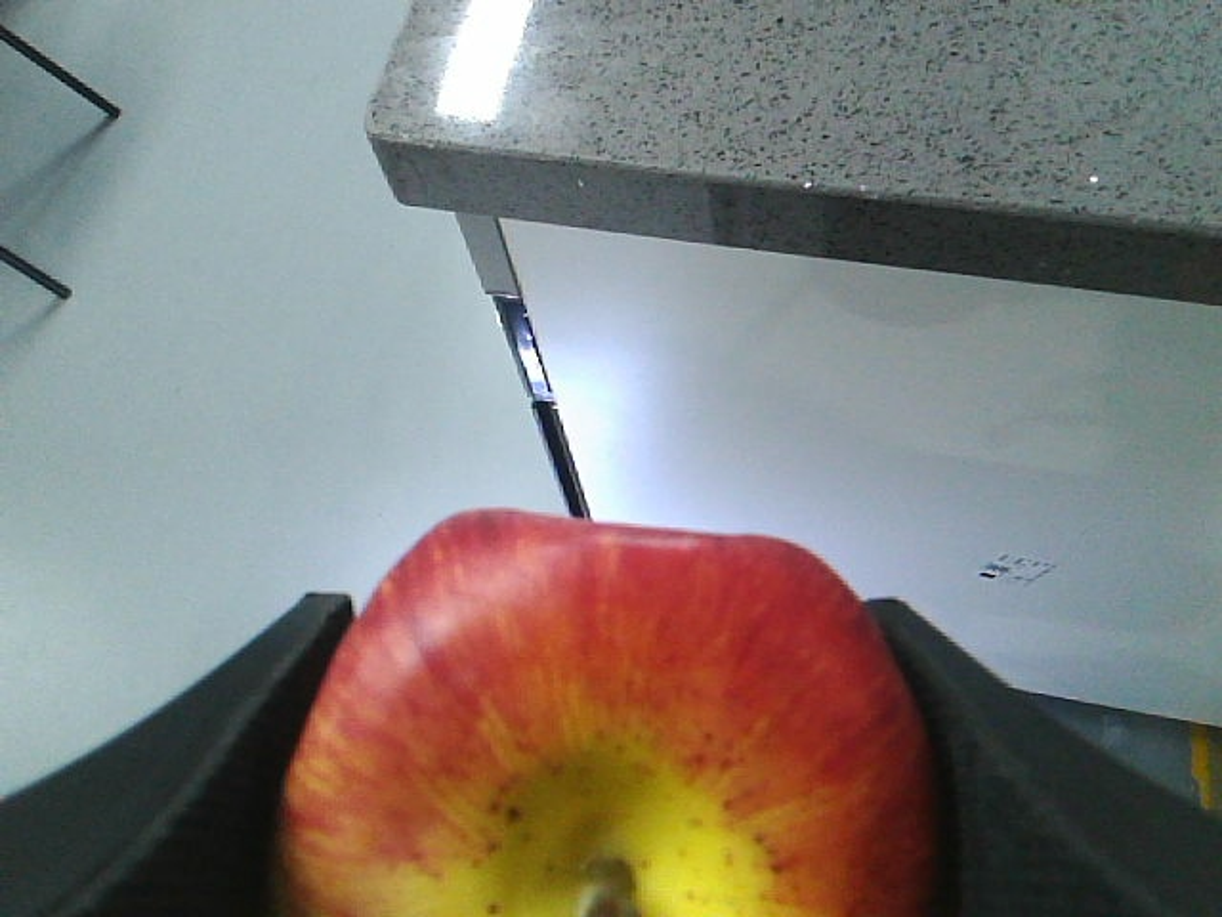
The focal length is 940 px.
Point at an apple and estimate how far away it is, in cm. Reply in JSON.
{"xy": [579, 717], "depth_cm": 8.6}
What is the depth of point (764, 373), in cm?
45.4
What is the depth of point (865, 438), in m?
0.497
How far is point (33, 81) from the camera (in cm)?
158.8
